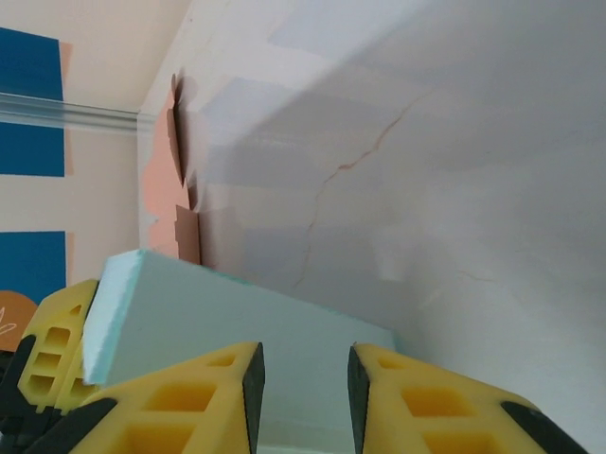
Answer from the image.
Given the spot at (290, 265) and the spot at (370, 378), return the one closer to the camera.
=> spot at (370, 378)
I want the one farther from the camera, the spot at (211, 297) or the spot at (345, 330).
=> spot at (345, 330)
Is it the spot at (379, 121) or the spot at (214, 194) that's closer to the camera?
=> spot at (379, 121)
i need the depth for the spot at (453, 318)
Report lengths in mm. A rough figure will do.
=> 127
